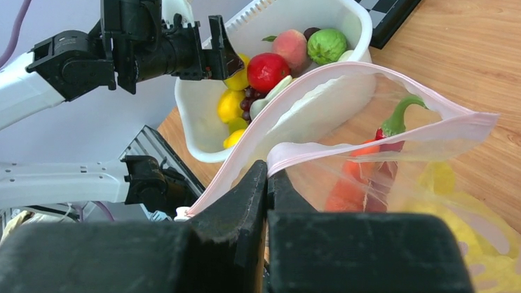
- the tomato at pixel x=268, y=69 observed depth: 553 mm
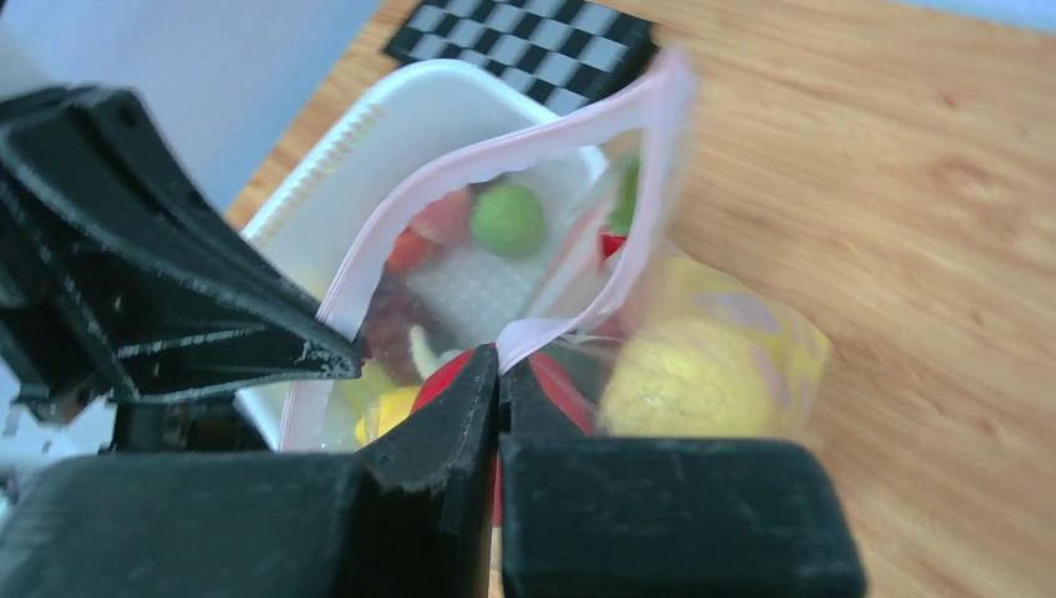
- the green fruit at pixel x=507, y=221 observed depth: 506 mm
